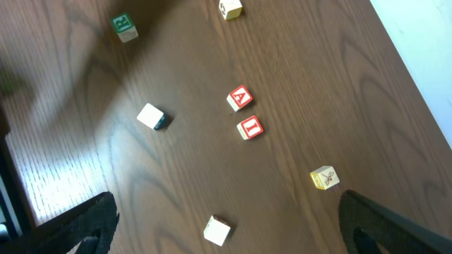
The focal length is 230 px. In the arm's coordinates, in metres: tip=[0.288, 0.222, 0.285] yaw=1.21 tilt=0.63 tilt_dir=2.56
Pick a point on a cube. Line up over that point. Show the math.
Cube: pixel (217, 229)
Going straight down, the gripper lands at: (197, 179)
Gap right in the image ≈ 0.031 m
Gap up in the image ≈ -0.074 m
Image right, in the arm's axes = (cos(yaw), sin(yaw)) = (cos(1.21), sin(1.21)) = (0.353, 0.936)
Image up, in the arm's axes = (-sin(yaw), cos(yaw)) = (-0.936, 0.353)
Move = gap right × image right + gap up × image up = 0.031 × (0.353, 0.936) + (-0.074) × (-0.936, 0.353) = (0.080, 0.003) m
Target = tip + move = (0.288, 0.222) + (0.080, 0.003) = (0.368, 0.225) m
Length of the move = √(0.080² + 0.003²) = 0.080 m
Lined up to begin with (within 0.02 m)? 0.080 ≥ 0.02, so no
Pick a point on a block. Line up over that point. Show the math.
Block: pixel (323, 176)
Going straight down, the gripper lands at: (197, 179)
Gap right in the image ≈ 0.211 m
Gap up in the image ≈ 0.006 m
Image right, in the arm's axes = (cos(yaw), sin(yaw)) = (cos(1.21), sin(1.21)) = (0.353, 0.936)
Image up, in the arm's axes = (-sin(yaw), cos(yaw)) = (-0.936, 0.353)
Move = gap right × image right + gap up × image up = 0.211 × (0.353, 0.936) + 0.006 × (-0.936, 0.353) = (0.069, 0.200) m
Target = tip + move = (0.288, 0.222) + (0.069, 0.200) = (0.357, 0.422) m
Length of the move = √(0.069² + 0.200²) = 0.212 m
Lined up to begin with (within 0.02 m)? 0.212 ≥ 0.02, so no
